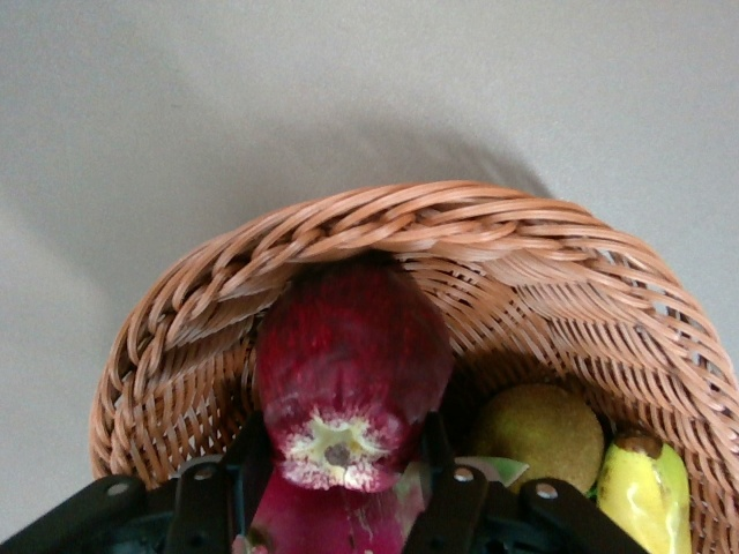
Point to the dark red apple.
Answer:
(346, 359)

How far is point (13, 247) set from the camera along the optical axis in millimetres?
196

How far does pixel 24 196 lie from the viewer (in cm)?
18.7

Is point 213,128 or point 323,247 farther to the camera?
point 213,128

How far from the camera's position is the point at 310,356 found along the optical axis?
12.7 cm

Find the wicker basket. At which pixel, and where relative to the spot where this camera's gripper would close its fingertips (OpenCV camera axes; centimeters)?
(404, 225), offset (1.9, -7.8, -4.0)

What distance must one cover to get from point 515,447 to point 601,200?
0.11 meters

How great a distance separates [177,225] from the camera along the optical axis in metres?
0.19

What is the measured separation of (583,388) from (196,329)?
0.18 meters

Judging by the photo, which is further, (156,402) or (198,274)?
(156,402)

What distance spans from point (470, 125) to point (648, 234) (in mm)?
97

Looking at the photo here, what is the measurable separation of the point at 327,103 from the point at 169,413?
136mm

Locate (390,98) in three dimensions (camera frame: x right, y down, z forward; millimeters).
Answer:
(7, -72, 176)

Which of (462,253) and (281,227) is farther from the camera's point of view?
(462,253)

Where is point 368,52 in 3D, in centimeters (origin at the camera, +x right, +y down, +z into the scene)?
(-0.2, -8.7, 16.9)

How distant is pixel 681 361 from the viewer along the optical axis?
152 mm

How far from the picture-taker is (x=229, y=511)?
9.6 centimetres

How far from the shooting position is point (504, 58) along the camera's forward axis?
0.17 metres

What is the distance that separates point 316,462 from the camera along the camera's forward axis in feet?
0.42
